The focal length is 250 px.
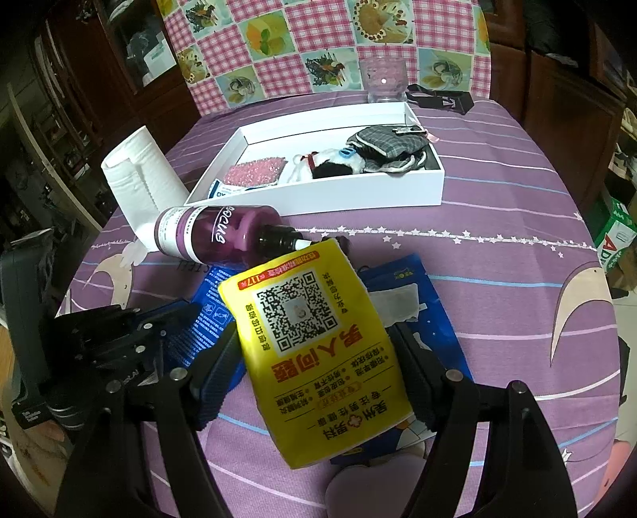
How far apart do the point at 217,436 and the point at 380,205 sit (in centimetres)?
23.4

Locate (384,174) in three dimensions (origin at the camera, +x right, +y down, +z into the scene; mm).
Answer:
(56, -71, 185)

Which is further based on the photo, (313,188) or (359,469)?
(313,188)

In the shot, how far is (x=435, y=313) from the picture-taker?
0.476ft

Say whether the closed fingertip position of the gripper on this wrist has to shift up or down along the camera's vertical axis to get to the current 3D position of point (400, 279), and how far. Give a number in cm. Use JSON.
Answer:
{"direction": "up", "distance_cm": 2.5}

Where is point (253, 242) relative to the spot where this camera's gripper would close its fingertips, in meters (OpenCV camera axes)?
(-0.045, -0.050, 0.040)

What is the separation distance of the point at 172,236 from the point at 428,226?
0.23 metres

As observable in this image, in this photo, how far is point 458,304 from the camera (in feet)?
0.49

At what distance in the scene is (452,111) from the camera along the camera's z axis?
31.5cm

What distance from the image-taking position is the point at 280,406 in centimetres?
9.0

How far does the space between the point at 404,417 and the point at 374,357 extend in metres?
0.03

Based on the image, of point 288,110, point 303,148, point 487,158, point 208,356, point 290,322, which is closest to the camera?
point 208,356

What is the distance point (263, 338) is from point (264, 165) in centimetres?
23.9

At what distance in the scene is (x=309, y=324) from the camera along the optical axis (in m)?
0.11

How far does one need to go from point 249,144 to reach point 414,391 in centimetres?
41.3

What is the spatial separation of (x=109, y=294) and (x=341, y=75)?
61.0cm

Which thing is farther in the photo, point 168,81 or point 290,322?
point 168,81

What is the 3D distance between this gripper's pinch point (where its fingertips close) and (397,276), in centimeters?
7.5

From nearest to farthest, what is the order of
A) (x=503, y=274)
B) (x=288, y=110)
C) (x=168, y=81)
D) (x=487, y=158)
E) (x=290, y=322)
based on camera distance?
(x=290, y=322) → (x=503, y=274) → (x=487, y=158) → (x=288, y=110) → (x=168, y=81)

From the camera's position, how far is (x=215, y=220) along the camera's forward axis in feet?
0.59

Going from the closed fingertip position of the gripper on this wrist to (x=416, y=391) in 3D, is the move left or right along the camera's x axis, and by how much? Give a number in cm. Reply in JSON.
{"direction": "right", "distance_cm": 3.8}

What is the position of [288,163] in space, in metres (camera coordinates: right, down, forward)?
(-0.036, -0.131, 0.302)

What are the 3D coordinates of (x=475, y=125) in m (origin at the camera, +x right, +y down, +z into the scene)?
(0.253, -0.216, 0.280)

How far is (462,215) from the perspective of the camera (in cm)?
19.1

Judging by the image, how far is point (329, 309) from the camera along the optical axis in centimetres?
11.2

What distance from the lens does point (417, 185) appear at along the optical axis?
18.8cm
